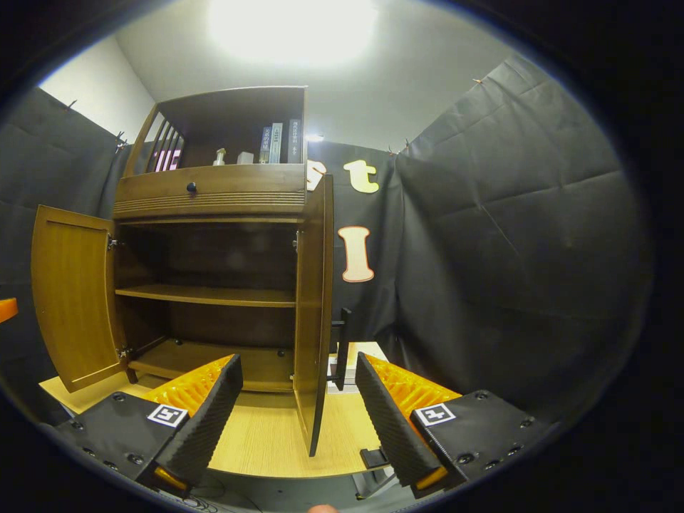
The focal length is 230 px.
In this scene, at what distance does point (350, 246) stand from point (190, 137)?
3.214ft

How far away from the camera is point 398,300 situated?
116.8 cm

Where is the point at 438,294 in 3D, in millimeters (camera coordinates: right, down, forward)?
(405, 172, 878)

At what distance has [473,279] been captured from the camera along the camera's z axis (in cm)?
70.5

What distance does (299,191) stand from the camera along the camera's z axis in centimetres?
50.9

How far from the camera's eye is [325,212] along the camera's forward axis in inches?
9.28

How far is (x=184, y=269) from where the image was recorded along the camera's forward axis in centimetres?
69.9

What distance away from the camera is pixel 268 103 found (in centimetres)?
61.3

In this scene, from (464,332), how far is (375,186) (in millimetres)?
947

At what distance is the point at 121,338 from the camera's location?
1.226 feet

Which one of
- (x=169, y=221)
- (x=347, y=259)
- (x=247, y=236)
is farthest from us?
(x=347, y=259)

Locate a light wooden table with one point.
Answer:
[269, 442]

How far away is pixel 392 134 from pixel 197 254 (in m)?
1.422

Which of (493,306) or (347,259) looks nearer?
(493,306)

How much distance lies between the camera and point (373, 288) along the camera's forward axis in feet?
3.835

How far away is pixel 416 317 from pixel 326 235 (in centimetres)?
91.4

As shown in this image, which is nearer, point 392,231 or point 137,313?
point 137,313

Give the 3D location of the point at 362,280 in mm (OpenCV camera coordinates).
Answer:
(106, 137, 1160)
